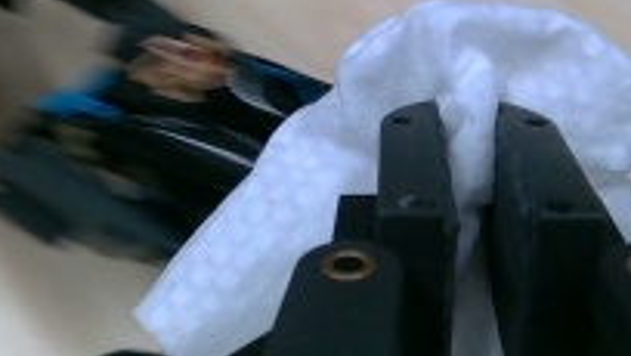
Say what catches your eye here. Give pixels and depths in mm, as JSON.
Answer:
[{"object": "car", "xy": [180, 122], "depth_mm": 143}, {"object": "crumpled white wipe", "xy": [484, 100], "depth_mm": 92}]

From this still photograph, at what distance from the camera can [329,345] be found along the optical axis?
0.058 m

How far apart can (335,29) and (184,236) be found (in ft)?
0.344

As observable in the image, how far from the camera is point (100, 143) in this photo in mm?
143

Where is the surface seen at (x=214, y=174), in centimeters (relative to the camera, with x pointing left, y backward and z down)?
(2.0, -14.4, -0.1)

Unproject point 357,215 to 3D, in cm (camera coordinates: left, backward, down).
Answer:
(-0.5, -8.4, 0.4)

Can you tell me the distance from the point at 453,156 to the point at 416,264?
25 mm

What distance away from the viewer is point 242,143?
14.4 cm

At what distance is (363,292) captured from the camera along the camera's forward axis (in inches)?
2.51

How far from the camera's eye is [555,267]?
0.228 ft

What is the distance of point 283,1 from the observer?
23.4 cm

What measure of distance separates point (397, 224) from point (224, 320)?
31 mm

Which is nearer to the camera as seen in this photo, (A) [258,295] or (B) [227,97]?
(A) [258,295]

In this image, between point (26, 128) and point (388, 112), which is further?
point (26, 128)

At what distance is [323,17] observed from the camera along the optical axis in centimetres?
22.8

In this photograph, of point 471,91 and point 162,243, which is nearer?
point 471,91

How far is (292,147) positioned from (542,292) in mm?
38

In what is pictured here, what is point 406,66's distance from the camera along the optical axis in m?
0.088
